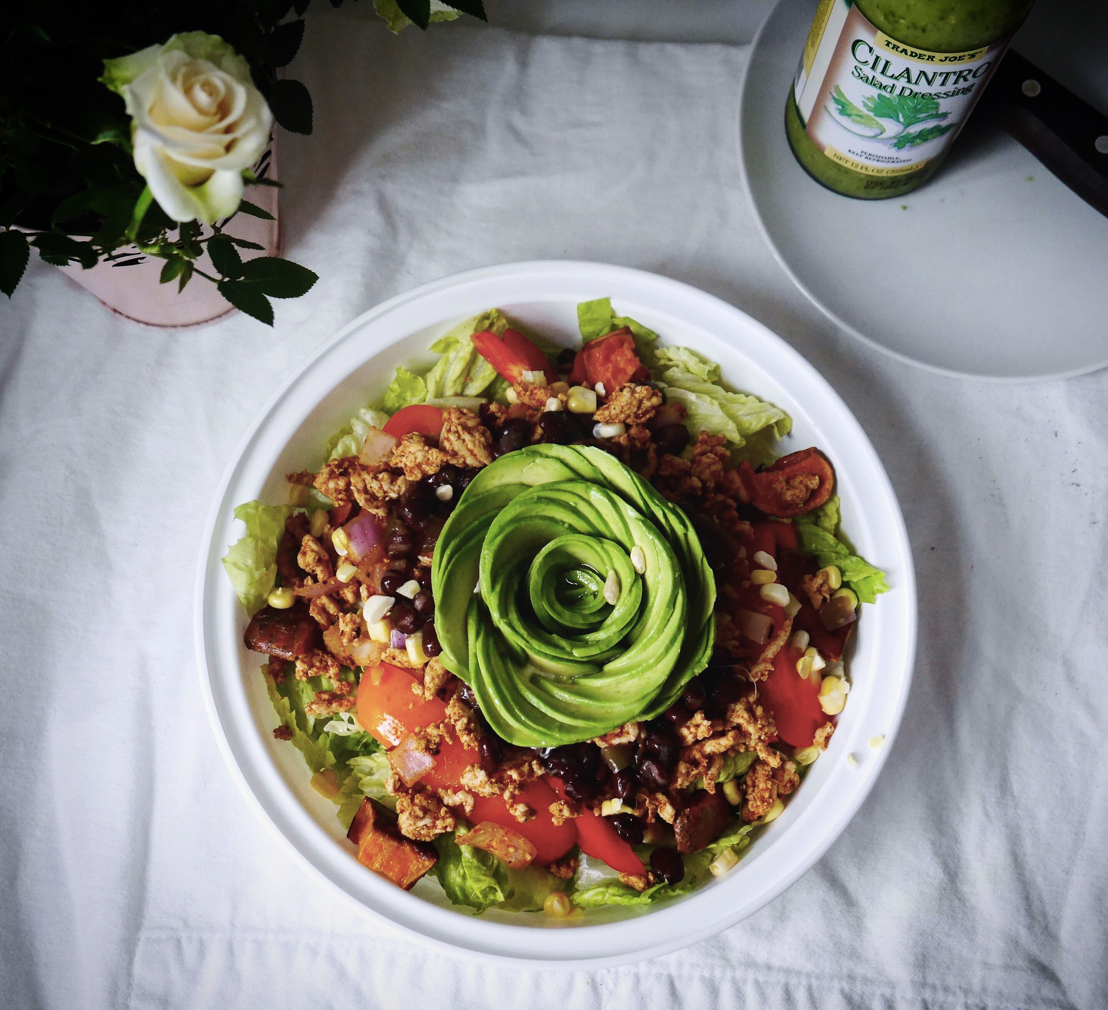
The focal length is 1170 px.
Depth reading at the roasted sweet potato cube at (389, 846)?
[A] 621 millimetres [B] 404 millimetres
B
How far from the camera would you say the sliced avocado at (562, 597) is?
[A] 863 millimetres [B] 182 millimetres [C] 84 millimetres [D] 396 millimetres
D
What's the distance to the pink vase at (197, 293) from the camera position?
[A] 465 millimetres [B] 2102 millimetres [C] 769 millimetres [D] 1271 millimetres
A
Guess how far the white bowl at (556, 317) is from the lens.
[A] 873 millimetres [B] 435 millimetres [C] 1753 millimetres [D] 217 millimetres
B
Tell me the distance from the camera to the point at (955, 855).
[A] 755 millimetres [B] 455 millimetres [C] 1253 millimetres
B
